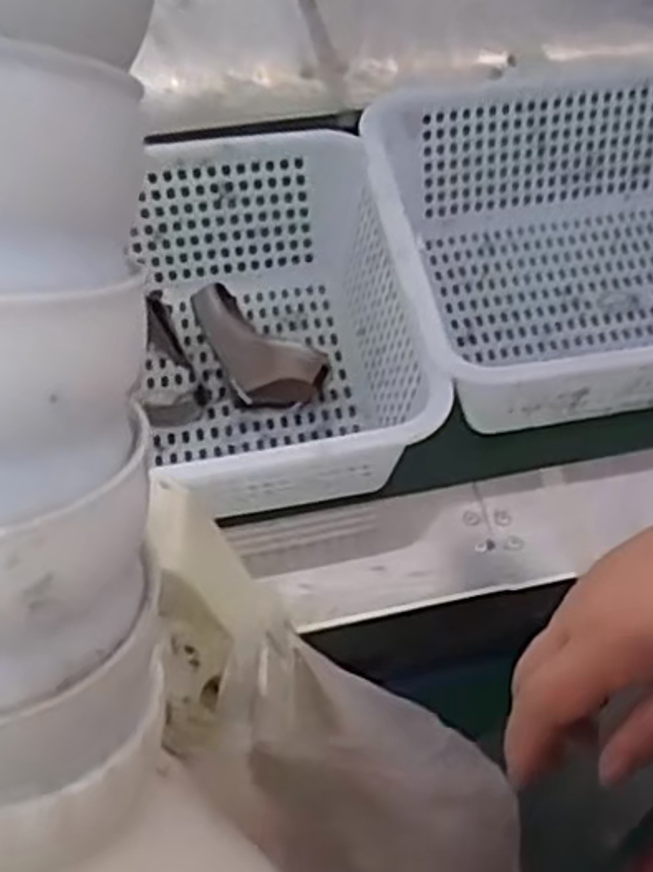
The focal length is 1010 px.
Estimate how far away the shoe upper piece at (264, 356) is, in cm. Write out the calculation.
Edges: (191, 300), (322, 389)
Actual span ≈ 11.6 cm
Span in the image = √((322 − 191)² + (389 − 300)²) = 158 px
Distance from the camera = focal length × actual span ÷ span in the image = 1010 × 11.6 ÷ 158 = 74.2 cm
